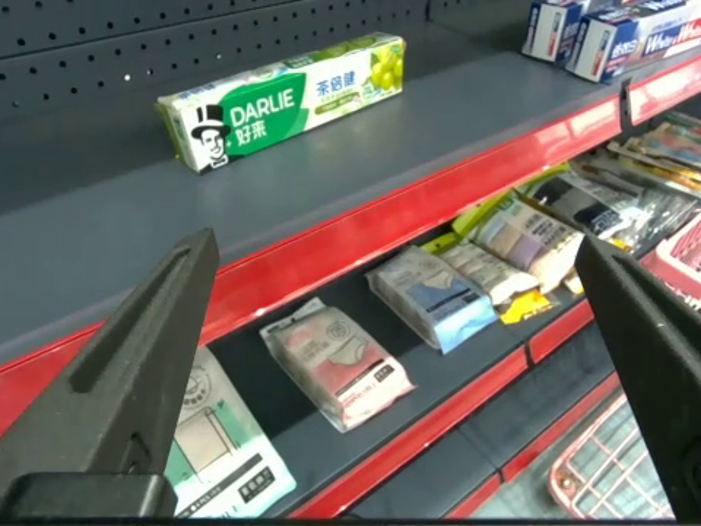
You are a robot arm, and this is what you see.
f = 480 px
- closer to camera (the point at (609, 475) vs the point at (218, 65)): The point at (218, 65).
- the point at (354, 234) depth estimate: 13.3 inches.
- distance from camera to the point at (538, 234): 33.1 inches.
- nearer the camera, the point at (161, 173) or the point at (516, 218): The point at (161, 173).
- the point at (266, 95) camera distance: 14.9 inches.
- the point at (218, 65) to the point at (161, 173) straight line: 8.8 inches.
- true distance the point at (266, 95) to the point at (516, 218): 24.6 inches.
